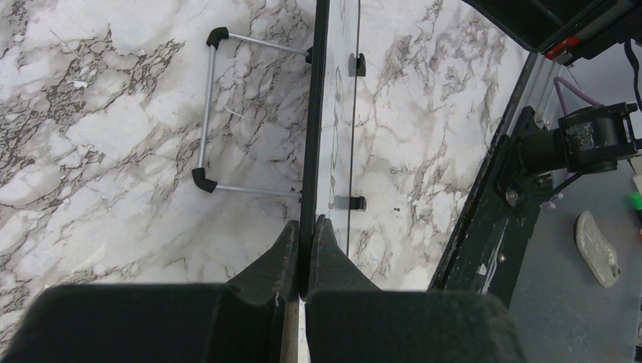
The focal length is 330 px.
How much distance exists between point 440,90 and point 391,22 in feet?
0.38

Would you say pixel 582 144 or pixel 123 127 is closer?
pixel 123 127

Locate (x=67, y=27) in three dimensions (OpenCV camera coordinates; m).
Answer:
(-0.201, -0.123, 0.254)

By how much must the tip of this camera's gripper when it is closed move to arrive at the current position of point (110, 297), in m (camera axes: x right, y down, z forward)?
(-0.015, -0.007, -0.116)

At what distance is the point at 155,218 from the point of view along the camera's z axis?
0.26 meters

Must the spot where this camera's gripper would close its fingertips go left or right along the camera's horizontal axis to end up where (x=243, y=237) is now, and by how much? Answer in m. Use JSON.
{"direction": "left", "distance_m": 0.066}

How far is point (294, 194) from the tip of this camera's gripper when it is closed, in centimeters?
18.0

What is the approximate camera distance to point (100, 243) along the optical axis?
0.797ft

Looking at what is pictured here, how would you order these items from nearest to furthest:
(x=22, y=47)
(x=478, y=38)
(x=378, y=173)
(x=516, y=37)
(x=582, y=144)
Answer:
(x=516, y=37), (x=22, y=47), (x=378, y=173), (x=582, y=144), (x=478, y=38)

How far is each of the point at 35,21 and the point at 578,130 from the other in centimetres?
59.2

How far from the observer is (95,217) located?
244 mm

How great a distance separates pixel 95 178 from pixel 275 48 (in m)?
0.21

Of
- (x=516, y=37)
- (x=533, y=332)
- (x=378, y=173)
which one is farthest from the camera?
(x=533, y=332)

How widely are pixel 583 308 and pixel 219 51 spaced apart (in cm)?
69.9

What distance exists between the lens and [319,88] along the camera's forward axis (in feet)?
0.43

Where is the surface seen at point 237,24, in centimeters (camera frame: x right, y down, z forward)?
(-8.7, -16.1, 32.6)

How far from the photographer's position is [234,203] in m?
0.30

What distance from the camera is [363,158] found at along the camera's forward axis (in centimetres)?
37.9

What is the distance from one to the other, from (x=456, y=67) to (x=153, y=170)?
44.3cm

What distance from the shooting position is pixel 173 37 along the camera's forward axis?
0.29m

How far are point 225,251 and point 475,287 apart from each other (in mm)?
337

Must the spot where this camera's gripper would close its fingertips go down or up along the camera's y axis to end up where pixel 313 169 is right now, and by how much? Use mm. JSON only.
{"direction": "up", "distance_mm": 25}

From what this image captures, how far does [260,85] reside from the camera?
1.077 ft

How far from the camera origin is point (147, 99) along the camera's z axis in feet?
0.90

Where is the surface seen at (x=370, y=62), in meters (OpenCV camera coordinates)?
(0.058, -0.153, 0.408)

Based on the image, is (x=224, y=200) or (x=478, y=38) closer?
(x=224, y=200)

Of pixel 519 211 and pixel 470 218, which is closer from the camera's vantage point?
pixel 470 218
